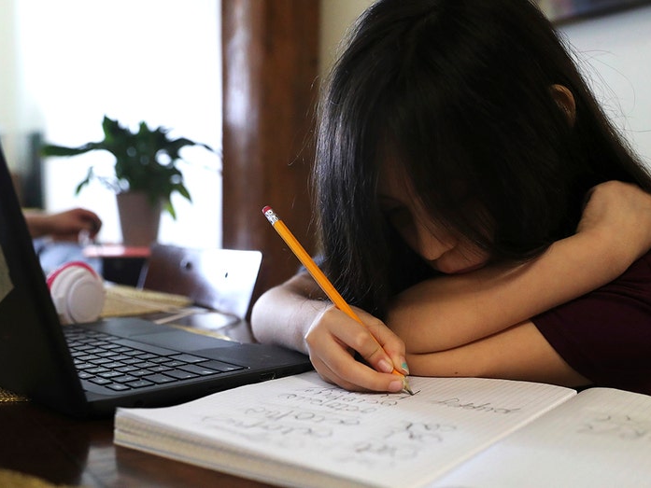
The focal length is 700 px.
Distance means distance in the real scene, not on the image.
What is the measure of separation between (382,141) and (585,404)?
9.6 inches

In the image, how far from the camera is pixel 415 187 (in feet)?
1.82

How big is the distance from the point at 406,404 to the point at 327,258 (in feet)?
0.85

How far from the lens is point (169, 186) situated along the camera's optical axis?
2515 mm

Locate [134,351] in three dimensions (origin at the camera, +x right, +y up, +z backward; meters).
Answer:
(-0.18, -0.10, -0.64)

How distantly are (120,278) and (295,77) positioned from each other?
99cm

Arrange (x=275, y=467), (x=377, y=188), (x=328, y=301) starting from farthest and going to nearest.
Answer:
(x=328, y=301), (x=377, y=188), (x=275, y=467)

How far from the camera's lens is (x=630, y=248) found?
1.91 ft

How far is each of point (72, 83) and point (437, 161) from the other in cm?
378

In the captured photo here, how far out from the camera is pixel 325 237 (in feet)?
2.28

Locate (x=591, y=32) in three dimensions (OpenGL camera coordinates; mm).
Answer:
(490, 391, -1301)

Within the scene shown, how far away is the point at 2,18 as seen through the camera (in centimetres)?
470

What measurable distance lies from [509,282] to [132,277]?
207 cm

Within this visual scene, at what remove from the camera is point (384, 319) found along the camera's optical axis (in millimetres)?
653

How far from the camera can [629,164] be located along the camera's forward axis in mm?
658

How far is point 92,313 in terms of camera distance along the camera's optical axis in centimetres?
91

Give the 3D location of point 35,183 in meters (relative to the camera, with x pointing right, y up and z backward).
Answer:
(-1.88, 0.39, -4.51)

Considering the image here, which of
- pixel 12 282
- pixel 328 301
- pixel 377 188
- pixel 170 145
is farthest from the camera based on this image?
pixel 170 145

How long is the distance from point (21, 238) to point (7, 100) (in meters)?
4.80

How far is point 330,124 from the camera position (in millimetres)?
633

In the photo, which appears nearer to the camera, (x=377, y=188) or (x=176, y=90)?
(x=377, y=188)

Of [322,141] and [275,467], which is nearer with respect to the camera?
[275,467]

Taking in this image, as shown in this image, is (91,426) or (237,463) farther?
(91,426)
